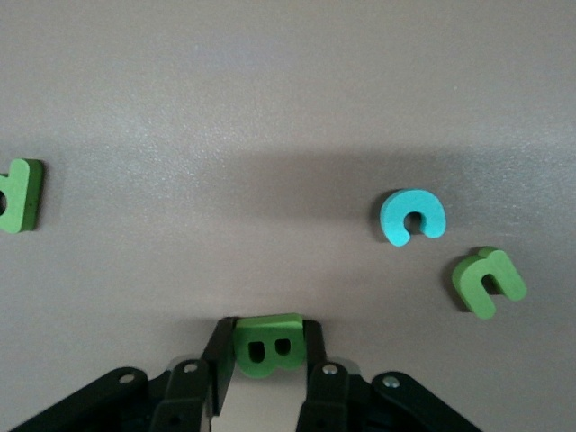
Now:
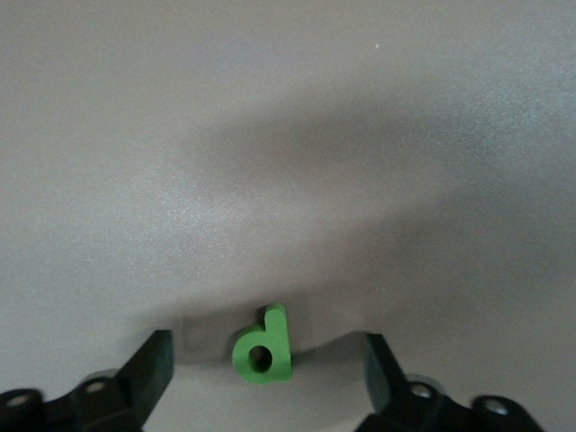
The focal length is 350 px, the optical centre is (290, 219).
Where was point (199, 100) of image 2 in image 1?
out of view
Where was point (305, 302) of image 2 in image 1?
[62, 169]
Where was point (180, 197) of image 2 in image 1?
out of view
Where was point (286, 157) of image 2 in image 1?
[83, 21]
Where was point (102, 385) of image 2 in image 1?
on the gripper
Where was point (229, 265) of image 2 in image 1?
[0, 105]
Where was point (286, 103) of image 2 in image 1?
out of view
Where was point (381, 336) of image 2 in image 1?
on the gripper
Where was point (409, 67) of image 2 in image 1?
out of view
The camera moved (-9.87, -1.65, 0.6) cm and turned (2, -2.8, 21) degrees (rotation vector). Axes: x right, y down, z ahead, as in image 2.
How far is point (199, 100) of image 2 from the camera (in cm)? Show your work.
In image 1: out of view, so can't triangulate
Estimated depth ≈ 14.1 cm
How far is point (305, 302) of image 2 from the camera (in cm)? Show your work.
In image 1: (62, 169)
Lens distortion: small
Corrected for the turn = (62, 169) rotated by (-2, 2.8, -21) degrees = (85, 262)
Shift in x = 85 - 305 = -220 px
Pixels from centre = 85 - 290 = -205 px
Depth = (focal length · move right - pixels from centre · move ahead) / shift = (350 · (-9.87) - (-205) · 0.6) / (-220) = (-3454.5 - (-123)) / (-220) = -3331.5 / (-220) = 15.1 cm
